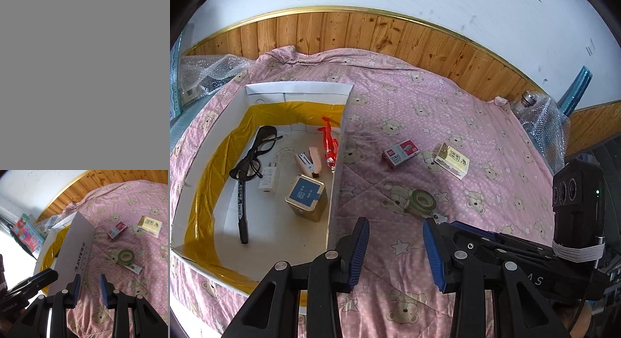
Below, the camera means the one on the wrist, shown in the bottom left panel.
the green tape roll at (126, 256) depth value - 8 in.
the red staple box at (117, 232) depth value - 10 in.
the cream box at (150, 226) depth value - 6 in.
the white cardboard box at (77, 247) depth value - 10 in.
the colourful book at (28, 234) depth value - 32 in.
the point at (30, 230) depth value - 32 in.
